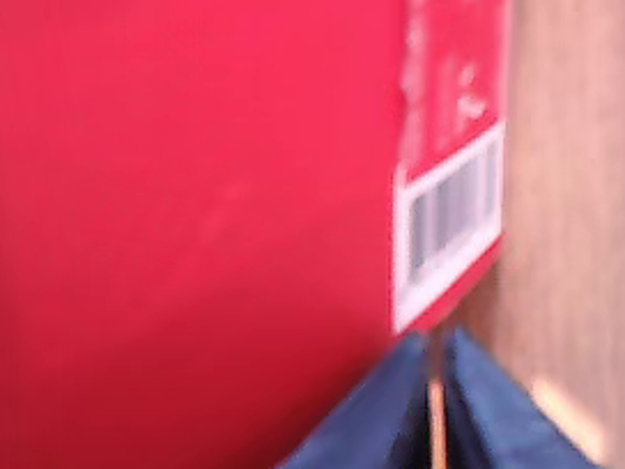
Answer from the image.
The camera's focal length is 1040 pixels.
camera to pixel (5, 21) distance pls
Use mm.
73 millimeters

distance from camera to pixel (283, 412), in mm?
116 millimeters

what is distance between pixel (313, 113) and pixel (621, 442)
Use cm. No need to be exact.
10 centimeters

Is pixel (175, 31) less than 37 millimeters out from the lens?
No

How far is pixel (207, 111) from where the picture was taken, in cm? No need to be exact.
9 centimeters

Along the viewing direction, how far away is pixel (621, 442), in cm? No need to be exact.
18 centimeters

